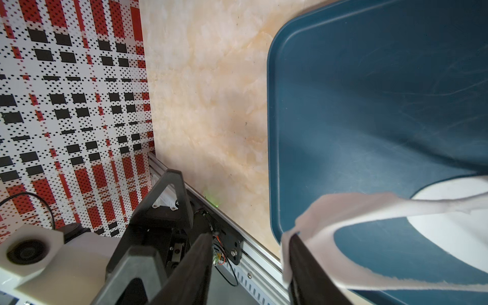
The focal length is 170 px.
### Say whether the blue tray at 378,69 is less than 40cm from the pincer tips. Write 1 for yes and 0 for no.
1

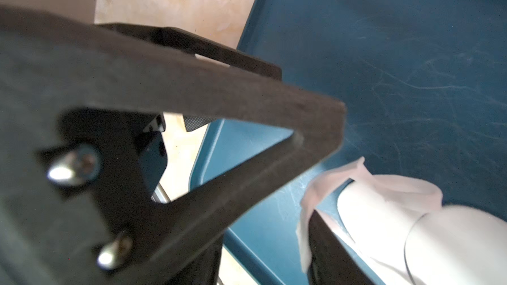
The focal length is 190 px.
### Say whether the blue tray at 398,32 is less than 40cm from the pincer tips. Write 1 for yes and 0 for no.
1

